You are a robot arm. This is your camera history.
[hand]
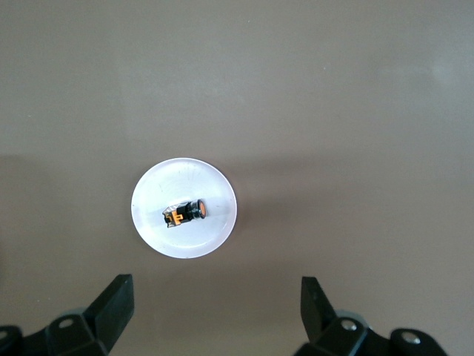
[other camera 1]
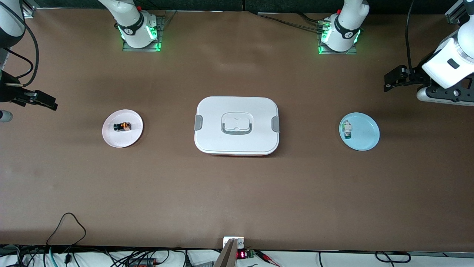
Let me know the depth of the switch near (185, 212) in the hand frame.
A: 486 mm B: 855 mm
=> A: 486 mm
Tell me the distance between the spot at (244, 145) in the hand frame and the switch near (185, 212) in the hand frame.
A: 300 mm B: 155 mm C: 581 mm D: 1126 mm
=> B: 155 mm
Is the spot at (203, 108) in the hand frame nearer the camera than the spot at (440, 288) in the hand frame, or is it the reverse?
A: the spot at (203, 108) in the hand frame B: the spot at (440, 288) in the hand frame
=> A: the spot at (203, 108) in the hand frame
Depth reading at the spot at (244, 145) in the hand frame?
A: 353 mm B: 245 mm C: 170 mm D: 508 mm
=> D: 508 mm
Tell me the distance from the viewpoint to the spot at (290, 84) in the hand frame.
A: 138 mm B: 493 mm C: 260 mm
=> B: 493 mm
